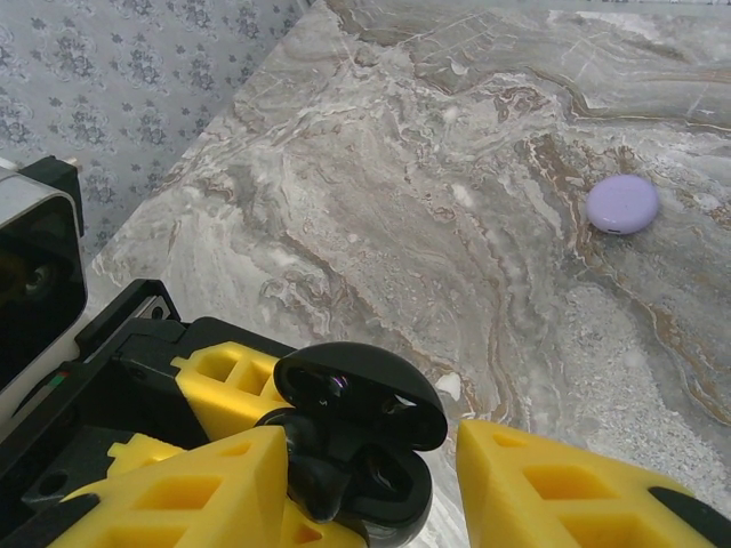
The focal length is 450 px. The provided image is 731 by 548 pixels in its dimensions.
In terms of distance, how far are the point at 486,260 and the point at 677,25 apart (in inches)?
11.53

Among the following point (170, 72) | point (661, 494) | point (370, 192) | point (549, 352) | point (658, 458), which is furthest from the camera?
point (170, 72)

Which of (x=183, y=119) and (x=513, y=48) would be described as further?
(x=183, y=119)

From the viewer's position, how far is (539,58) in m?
0.463

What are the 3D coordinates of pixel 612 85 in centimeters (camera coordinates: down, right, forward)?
(-17.6, 22.9, 41.1)

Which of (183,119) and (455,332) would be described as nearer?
(455,332)

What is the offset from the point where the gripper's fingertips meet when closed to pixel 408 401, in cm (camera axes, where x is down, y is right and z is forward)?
(-0.5, 0.9, 1.5)

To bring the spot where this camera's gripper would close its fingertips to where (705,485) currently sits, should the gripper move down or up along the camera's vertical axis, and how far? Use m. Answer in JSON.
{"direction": "down", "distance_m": 0.087}

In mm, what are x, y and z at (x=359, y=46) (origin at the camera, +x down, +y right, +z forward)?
(-312, -11, 605)

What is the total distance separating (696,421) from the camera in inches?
10.66

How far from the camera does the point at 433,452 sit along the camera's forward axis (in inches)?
12.72

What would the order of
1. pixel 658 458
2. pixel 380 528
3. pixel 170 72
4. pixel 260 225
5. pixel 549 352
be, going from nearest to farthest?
pixel 380 528 → pixel 658 458 → pixel 549 352 → pixel 260 225 → pixel 170 72

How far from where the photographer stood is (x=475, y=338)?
1.150 feet

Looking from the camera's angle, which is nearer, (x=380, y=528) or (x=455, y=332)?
(x=380, y=528)

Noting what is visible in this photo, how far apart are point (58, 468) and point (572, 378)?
299 mm

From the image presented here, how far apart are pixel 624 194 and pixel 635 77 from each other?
14.7 centimetres

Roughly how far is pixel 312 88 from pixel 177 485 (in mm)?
605

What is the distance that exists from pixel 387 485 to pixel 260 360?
0.176ft

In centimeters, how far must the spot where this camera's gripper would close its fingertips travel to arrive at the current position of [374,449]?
2.2

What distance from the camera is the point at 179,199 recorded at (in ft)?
1.983

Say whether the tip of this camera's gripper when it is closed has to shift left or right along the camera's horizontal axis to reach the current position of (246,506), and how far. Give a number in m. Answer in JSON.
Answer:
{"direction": "left", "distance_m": 0.019}

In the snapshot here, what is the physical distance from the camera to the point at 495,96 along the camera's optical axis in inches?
18.22

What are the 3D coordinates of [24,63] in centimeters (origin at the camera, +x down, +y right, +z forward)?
(-25.3, -41.0, 53.0)

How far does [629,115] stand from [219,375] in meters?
0.412

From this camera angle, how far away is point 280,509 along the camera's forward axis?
8.8cm

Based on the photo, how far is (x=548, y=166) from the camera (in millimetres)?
398

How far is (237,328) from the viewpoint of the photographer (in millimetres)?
146
